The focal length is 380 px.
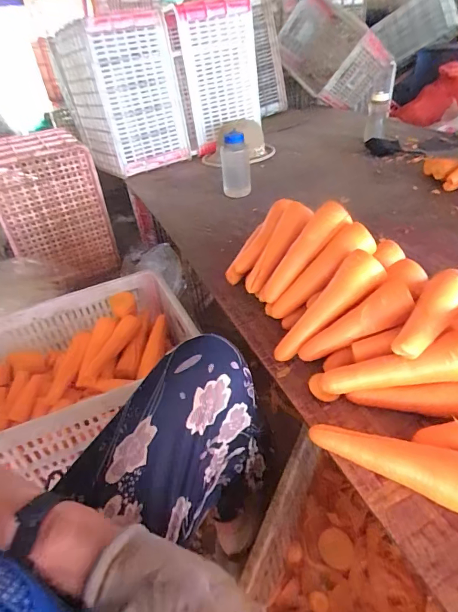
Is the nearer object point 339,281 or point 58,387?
point 339,281

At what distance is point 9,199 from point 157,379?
101.2cm

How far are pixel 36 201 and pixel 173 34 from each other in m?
0.743

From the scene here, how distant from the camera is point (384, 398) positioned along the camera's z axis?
0.504 metres

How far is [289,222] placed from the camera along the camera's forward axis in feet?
2.325

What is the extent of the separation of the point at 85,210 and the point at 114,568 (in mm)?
1226

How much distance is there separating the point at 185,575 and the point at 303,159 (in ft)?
4.376

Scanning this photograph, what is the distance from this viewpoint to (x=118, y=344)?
890 mm

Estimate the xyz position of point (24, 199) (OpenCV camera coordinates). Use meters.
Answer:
(-0.651, -0.337, 1.200)

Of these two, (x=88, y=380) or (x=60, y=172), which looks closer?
(x=88, y=380)

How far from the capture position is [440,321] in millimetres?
475

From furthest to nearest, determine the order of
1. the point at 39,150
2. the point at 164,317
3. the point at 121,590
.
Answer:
the point at 39,150 → the point at 164,317 → the point at 121,590

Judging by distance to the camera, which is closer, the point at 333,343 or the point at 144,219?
the point at 333,343

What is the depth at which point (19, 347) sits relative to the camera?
0.914 m

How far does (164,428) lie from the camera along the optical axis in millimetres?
425

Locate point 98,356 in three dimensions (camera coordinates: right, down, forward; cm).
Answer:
(-30.0, 11.6, 88.0)

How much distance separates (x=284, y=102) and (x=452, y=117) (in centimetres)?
101.9

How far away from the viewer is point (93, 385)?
2.696 feet

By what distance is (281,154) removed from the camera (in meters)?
1.421

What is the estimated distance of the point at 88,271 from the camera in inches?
56.07

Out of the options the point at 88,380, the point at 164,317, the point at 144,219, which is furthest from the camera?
the point at 144,219

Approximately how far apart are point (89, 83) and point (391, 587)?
146.4 centimetres

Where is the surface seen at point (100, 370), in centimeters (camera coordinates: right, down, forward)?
(-28.5, 14.3, 85.3)
